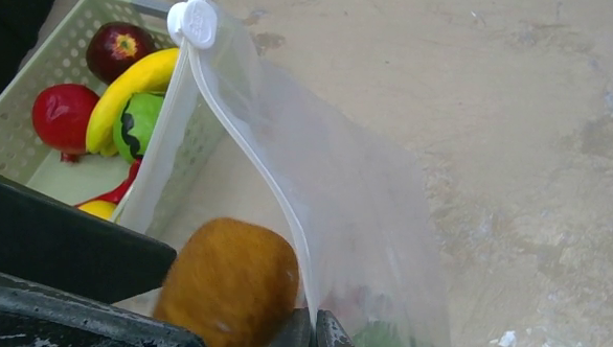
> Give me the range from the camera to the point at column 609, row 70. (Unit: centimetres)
45.0cm
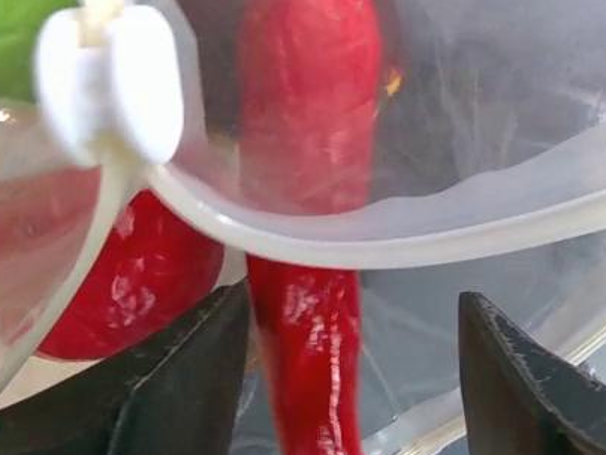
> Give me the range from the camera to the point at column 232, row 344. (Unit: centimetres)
13.4cm
